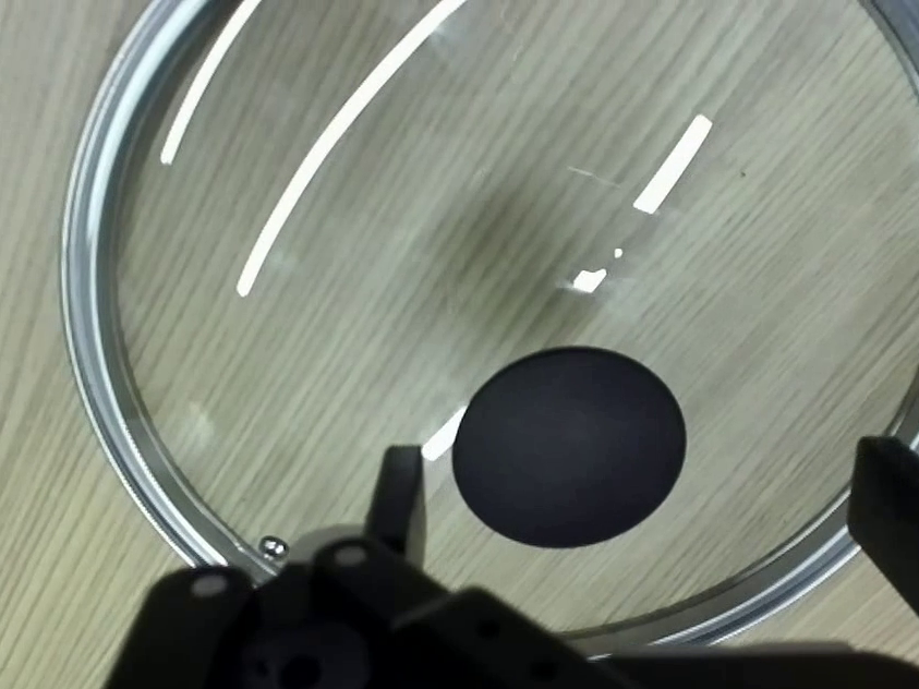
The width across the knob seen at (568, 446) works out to 6 cm.
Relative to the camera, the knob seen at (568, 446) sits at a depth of 19 cm.
